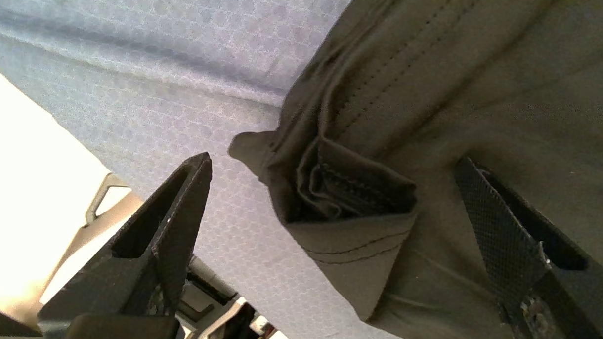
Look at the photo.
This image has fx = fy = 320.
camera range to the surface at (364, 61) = 10.7 centimetres.
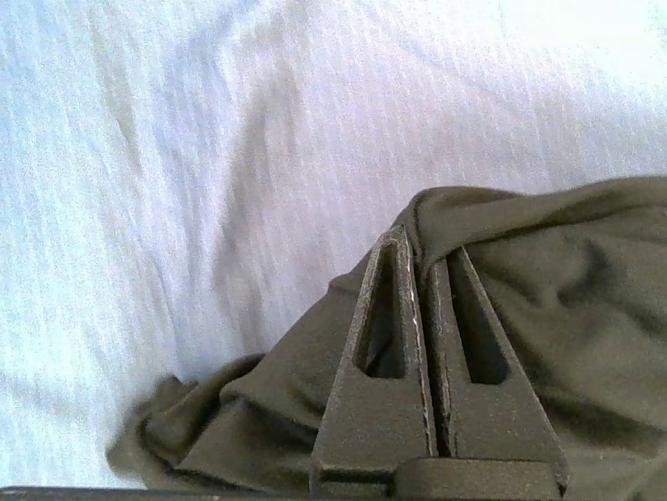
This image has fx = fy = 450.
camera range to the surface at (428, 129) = 18.0 centimetres.
